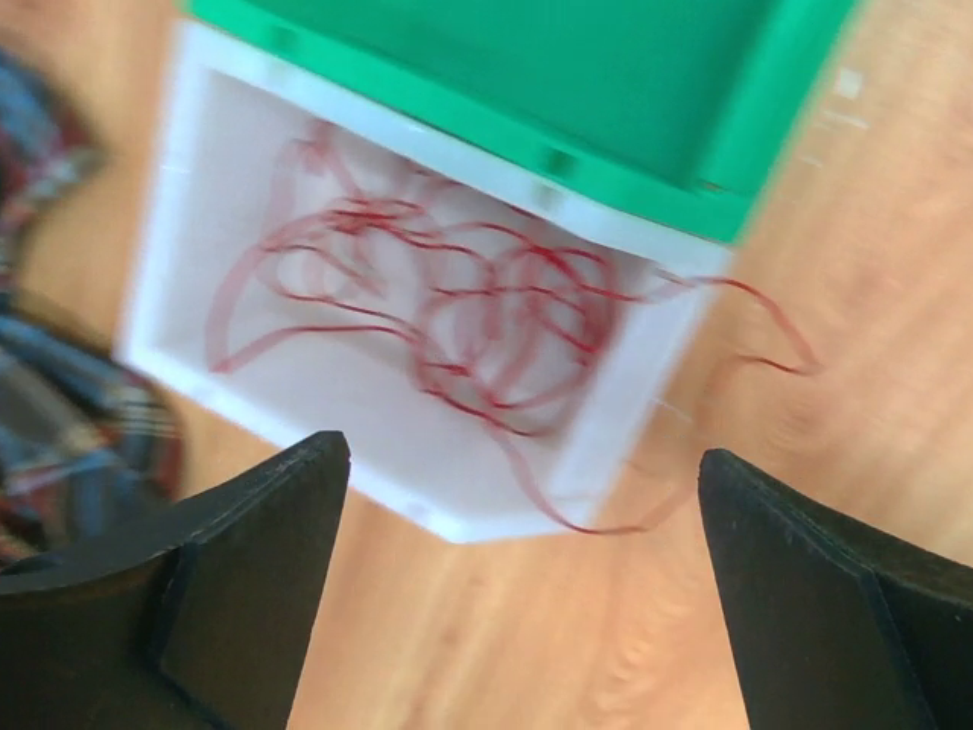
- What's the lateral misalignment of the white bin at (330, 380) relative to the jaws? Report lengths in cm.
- Left: 7.6 centimeters
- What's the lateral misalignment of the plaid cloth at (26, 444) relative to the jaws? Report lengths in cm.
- Left: 24.3 centimeters
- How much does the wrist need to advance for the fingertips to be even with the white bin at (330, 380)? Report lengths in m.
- Approx. 0.079 meters
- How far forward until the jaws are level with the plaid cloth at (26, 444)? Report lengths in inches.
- Approx. 3.5 inches
